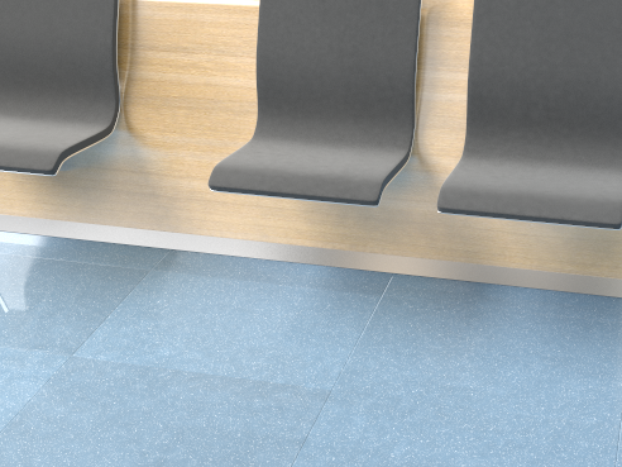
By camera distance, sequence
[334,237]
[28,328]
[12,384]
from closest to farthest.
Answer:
[12,384] < [28,328] < [334,237]

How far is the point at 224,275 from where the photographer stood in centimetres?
349

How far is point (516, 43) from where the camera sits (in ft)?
10.4

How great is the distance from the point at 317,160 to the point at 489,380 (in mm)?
818

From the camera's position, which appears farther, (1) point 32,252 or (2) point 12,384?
(1) point 32,252

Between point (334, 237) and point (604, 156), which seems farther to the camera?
point (334, 237)

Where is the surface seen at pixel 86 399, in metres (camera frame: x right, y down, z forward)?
(-0.57, 0.42, 2.94)

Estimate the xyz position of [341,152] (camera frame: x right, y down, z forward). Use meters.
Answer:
(0.09, -0.24, 3.31)

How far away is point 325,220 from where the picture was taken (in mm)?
3489

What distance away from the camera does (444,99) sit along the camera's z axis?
10.9 ft

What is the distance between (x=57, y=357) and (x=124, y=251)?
614 millimetres

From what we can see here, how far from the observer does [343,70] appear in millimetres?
3345

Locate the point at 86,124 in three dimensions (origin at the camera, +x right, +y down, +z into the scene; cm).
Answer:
(-70, -34, 361)

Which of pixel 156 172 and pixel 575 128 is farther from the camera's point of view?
pixel 156 172

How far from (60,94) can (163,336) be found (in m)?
0.96

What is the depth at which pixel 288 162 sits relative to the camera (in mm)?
3218

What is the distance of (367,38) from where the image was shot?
3309mm

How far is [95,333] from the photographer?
10.6 feet

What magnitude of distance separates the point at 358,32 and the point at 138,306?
1.03m

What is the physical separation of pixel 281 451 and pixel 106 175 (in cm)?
136

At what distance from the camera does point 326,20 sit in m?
3.34

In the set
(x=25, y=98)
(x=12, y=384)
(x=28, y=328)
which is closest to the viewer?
(x=12, y=384)

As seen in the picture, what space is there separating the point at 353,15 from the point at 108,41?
79 centimetres
